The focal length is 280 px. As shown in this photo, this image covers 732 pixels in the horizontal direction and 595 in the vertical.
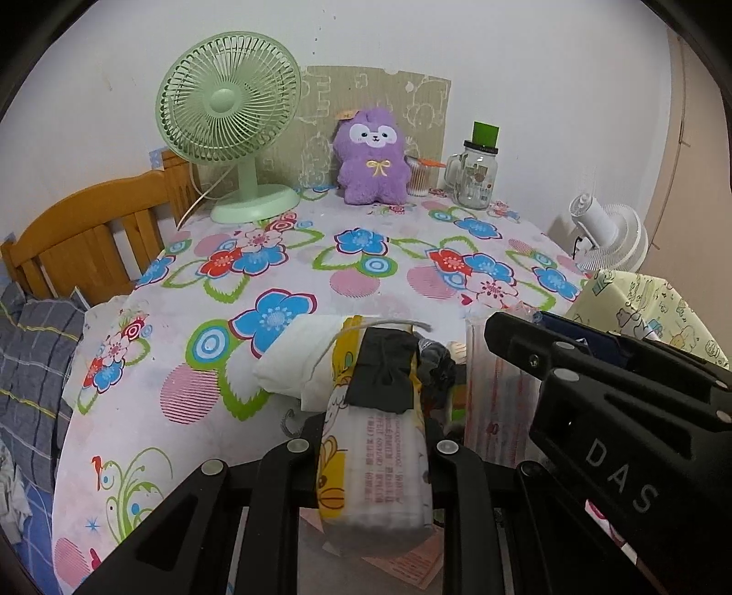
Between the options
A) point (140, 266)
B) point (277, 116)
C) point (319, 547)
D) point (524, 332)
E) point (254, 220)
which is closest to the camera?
point (524, 332)

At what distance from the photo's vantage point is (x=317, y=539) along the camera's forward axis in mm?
122

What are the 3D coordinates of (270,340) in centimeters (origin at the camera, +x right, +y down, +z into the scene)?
(-8.4, 1.8, 23.1)

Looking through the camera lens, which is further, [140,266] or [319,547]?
[140,266]

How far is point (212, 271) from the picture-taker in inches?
12.11

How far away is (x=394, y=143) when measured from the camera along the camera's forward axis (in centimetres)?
45.3

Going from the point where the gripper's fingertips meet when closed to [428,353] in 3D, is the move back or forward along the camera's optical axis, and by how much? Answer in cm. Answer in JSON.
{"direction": "forward", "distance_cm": 4.6}

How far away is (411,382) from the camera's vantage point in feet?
0.249

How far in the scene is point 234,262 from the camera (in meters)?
0.322

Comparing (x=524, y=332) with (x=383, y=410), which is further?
(x=524, y=332)

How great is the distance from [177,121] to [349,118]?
12.60 inches

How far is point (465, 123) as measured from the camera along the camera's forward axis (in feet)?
1.691

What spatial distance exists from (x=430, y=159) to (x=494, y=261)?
0.362 metres

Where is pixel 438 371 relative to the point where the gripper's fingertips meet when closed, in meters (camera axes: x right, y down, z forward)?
(0.045, -0.002, 0.045)

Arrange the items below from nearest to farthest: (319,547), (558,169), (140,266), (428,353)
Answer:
1. (319,547)
2. (428,353)
3. (140,266)
4. (558,169)

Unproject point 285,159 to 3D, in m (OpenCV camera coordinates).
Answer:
(-0.180, -0.346, 0.516)

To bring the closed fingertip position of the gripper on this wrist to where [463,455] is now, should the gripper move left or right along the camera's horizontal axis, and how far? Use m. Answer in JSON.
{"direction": "right", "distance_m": 0.026}

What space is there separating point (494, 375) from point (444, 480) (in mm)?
78

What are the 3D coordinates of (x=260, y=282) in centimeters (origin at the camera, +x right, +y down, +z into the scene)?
(-12.0, -4.2, 29.4)

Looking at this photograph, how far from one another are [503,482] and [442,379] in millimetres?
116

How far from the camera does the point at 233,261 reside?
1.069 ft

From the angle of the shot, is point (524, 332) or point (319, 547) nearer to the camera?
point (524, 332)

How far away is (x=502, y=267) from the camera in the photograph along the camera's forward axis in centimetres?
35.0

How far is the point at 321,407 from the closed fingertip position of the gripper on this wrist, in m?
0.048

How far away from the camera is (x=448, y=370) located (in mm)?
179

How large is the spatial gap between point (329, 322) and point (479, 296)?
17.9 centimetres
